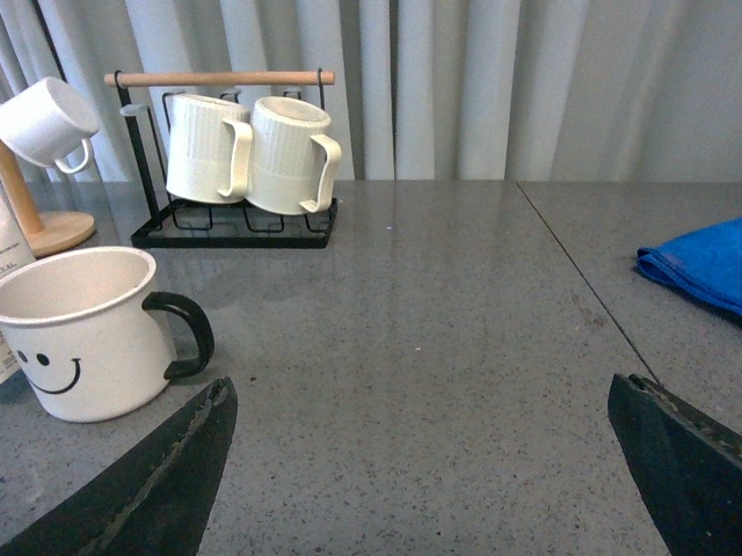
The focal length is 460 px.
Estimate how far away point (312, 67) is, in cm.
67.2
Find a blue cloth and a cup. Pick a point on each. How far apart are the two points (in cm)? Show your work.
Blue cloth: pixel (695, 265), depth ≈ 42.3 cm
Cup: pixel (88, 330), depth ≈ 26.0 cm
Offset across the image ≈ 46.2 cm
Depth offset = 42.3 - 26.0 = 16.3 cm
Straight-line distance = sqrt(offset across the image^2 + depth offset^2) = sqrt(46.2^2 + 16.3^2) = 49.0 cm
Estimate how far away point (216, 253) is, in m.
0.515
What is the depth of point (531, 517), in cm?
24.0
